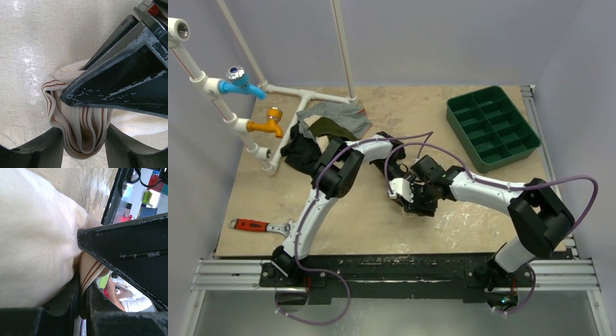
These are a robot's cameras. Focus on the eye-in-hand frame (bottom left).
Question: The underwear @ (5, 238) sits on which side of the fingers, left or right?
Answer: left

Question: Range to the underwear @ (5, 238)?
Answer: 5.7 cm

